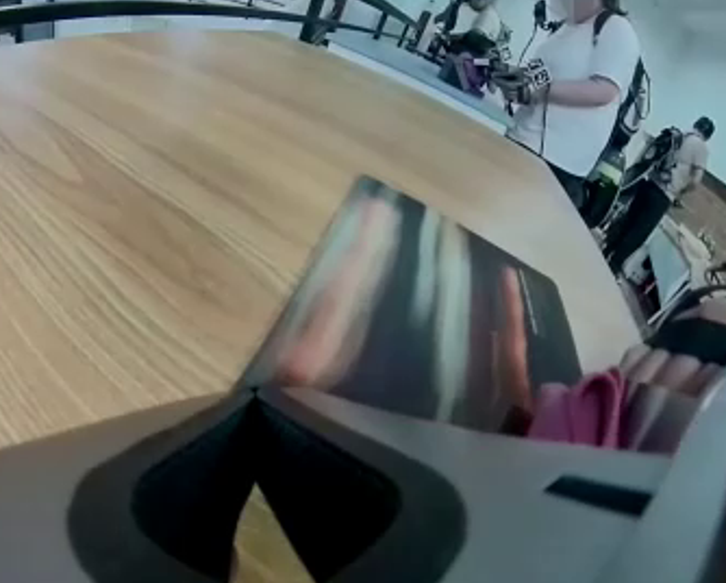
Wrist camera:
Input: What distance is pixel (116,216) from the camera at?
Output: 127 mm
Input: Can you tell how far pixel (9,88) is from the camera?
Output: 130 mm
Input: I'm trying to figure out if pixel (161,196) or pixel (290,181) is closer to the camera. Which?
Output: Pixel (161,196)
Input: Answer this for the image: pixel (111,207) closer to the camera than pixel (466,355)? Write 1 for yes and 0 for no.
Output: 1
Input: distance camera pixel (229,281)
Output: 141 mm
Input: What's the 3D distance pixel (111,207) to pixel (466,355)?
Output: 203 mm
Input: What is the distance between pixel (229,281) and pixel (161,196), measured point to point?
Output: 68 mm
